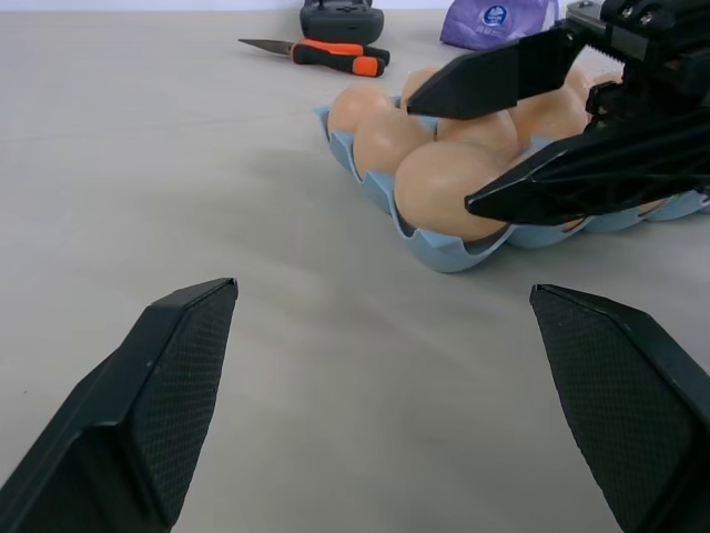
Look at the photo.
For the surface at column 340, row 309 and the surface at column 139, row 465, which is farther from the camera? The surface at column 340, row 309
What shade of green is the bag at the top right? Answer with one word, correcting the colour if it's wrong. Purple
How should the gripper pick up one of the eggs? Close the fingers slowly and squeeze only lightly so the shell doesn't crack.
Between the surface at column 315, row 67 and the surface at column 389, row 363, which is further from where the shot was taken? The surface at column 315, row 67
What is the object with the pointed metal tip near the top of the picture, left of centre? It looks like a pair of pliers or snips with black and orange handles.
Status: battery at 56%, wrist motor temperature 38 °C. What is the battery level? The battery is at 56%.
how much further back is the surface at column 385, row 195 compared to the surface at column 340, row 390 About 4.6 centimeters
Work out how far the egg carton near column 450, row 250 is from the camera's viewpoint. About 16.3 centimeters
